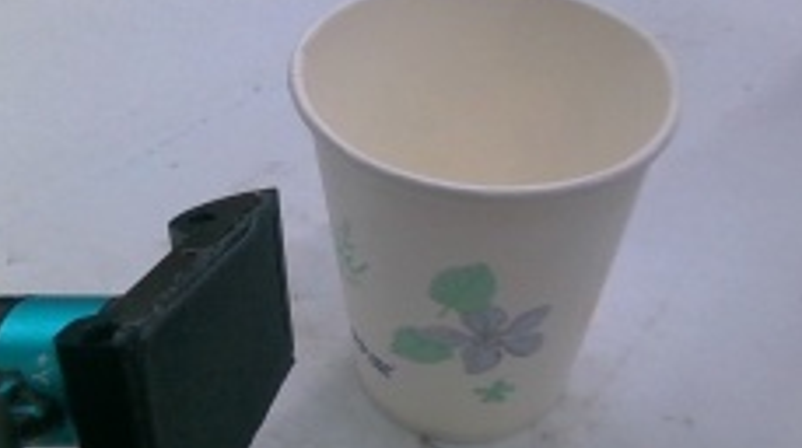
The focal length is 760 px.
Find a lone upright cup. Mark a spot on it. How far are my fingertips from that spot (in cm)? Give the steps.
Where the fingertips would meet: at (566, 277), depth ≈ 11.4 cm
Lone upright cup: at (485, 201), depth ≈ 11.4 cm
Ahead = object depth − fingertip depth = 11.4 − 11.4 = 0.0 cm
Right of the fingertips ≈ -1.2 cm
Down from the fingertips ≈ -1.1 cm
Straight-line distance = √(ahead² + right² + down²) = √(0.0² + (-1.2)² + (-1.1)²) = 1.6 cm
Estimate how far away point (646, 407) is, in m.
0.18
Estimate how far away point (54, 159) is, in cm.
23.4
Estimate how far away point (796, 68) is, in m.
0.32
